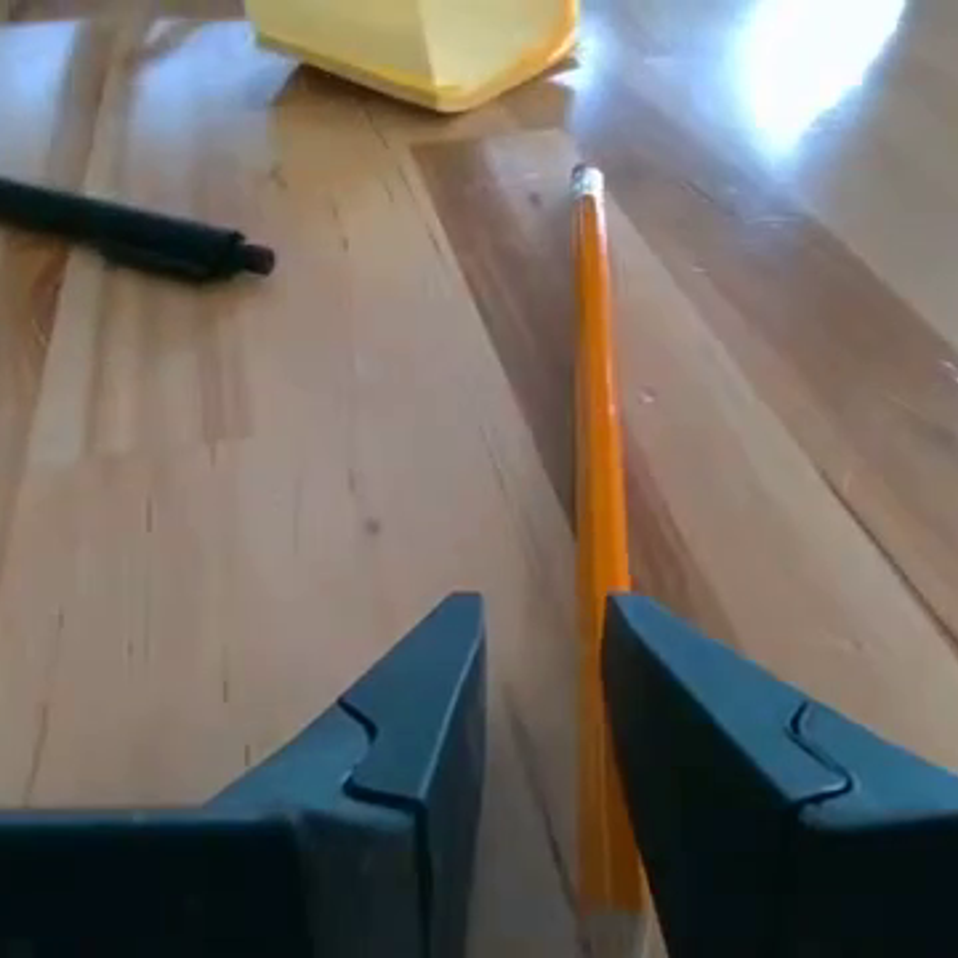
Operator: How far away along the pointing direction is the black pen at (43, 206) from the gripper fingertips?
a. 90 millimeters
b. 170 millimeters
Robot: a
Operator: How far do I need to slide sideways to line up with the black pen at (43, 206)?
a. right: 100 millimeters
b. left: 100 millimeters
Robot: b
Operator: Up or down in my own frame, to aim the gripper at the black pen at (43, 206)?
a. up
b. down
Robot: a
